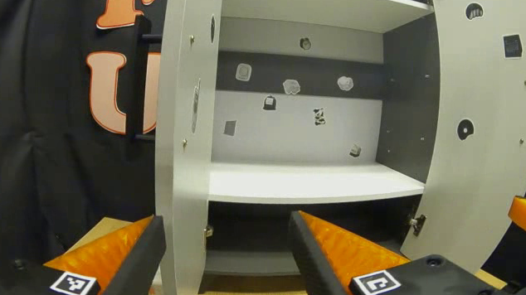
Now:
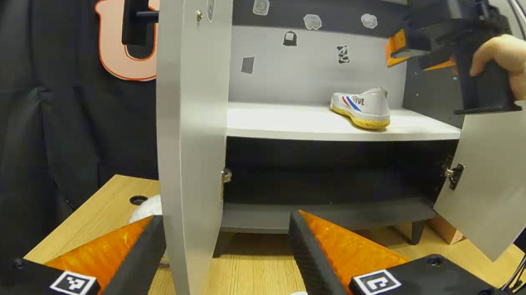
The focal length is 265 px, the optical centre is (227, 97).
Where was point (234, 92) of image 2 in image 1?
[216, 153]
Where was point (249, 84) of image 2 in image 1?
[230, 146]
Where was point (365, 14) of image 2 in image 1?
[341, 77]
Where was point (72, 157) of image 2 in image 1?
[62, 199]
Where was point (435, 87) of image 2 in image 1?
[406, 144]
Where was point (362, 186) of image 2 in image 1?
hidden
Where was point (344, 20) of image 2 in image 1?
[321, 84]
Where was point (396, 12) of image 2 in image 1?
[371, 73]
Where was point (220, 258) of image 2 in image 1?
[204, 294]
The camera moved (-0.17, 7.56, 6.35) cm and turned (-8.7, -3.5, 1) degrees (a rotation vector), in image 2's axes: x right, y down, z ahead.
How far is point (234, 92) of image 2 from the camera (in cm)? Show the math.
In image 1: (216, 153)
Lens distortion: too large to triangulate
Depth ≈ 71.0 cm
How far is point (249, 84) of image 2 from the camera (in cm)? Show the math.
In image 1: (230, 146)
Lens distortion: too large to triangulate
Depth ≈ 70.4 cm
